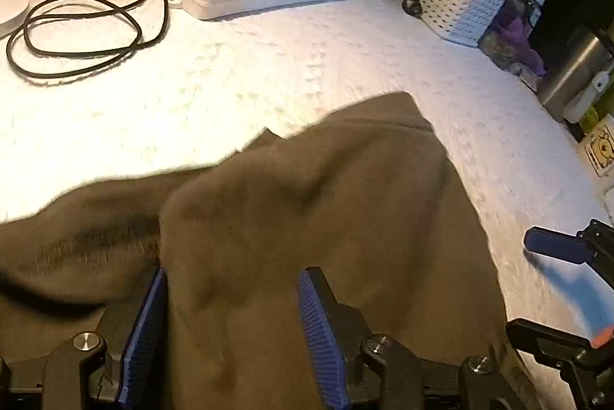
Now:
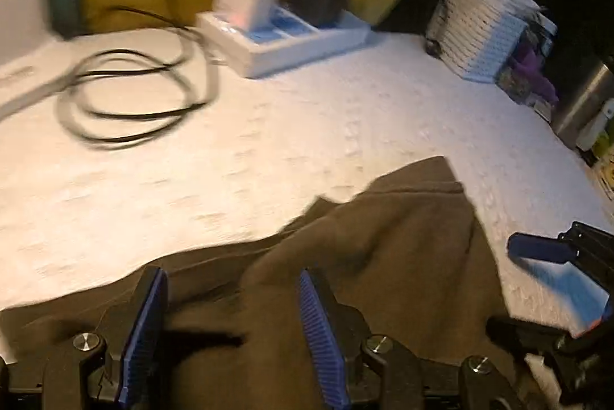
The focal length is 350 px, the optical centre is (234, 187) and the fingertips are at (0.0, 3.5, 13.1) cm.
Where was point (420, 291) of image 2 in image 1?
[384, 232]
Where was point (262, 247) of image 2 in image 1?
[195, 176]
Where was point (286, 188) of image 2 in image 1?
[232, 122]
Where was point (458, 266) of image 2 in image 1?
[429, 211]
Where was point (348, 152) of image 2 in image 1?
[307, 93]
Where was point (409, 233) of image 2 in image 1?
[364, 169]
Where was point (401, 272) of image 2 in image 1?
[360, 210]
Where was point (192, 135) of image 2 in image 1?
[137, 71]
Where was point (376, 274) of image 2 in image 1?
[329, 210]
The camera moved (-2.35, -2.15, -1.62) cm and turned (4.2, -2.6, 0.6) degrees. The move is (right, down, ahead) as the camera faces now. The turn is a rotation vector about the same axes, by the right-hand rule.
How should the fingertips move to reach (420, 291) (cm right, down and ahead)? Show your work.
Same point in image 1: (384, 232)
Lens distortion: too large to triangulate
Depth by eye ≈ 14.4 cm
Right of the camera ≈ 8.9 cm
Down from the camera ≈ 4.9 cm
Offset = (right, down, depth) - fingertips = (8.9, 4.9, 14.4) - (0.0, 3.5, 13.1) = (8.9, 1.4, 1.3) cm
If I closed now, would that point be between the fingertips? no
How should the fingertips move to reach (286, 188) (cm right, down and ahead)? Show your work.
Same point in image 1: (232, 122)
Lens distortion: small
Corrected for the turn = (232, 122) rotated by (-4.2, 2.6, -0.6) degrees = (247, 148)
Shift in y = 148 - 188 = -40 px
Pixels from centre = 148 - 187 = -39 px
Depth = (focal length × move down - pixels from centre × move ahead) / shift = (350 × (-2.15) - (-39) × (-1.62)) / (-40) = (-752.5 - 63.18) / (-40) = -815.68 / (-40) = 20.4 cm
Right of the camera = (x - centre x) × depth / focal length = (286 - 234) × 20.4 / 350 = 3.0 cm
Down from the camera = (y - centre y) × depth / focal length = (188 - 187) × 20.4 / 350 = 0.1 cm
Offset = (right, down, depth) - fingertips = (3.0, 0.1, 20.4) - (0.0, 3.5, 13.1) = (3.0, -3.4, 7.3) cm
If I closed now, would that point be between the fingertips? no
